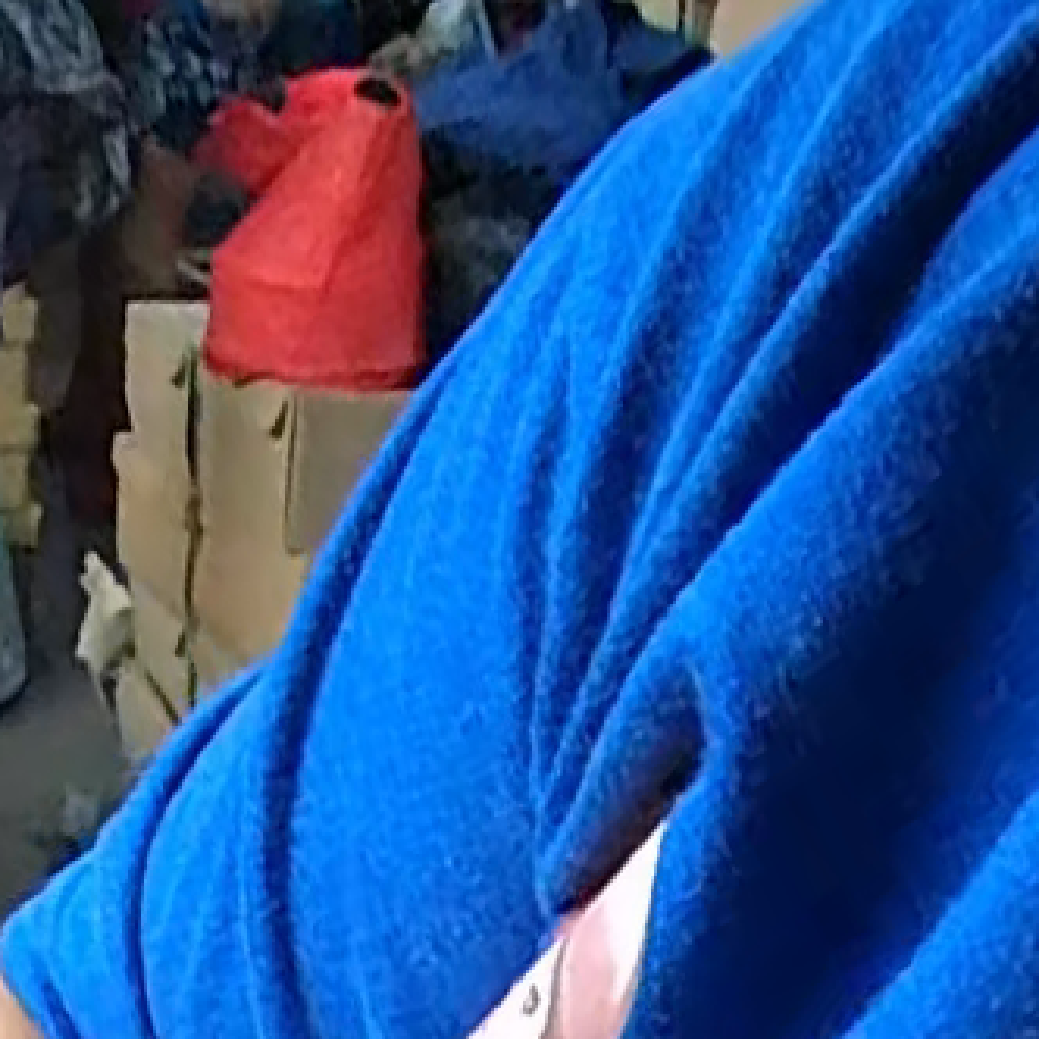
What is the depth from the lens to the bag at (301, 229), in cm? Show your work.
Edge pixels: (322, 68), (322, 389)
Physical span across the line of sight ≈ 20.0 cm
Span in the image = 389 − 68 = 321 px
Focal length ≈ 1820 px
Depth = focal length × physical span / span in the image = 1820 × 20.0 / 321 = 113.4 cm
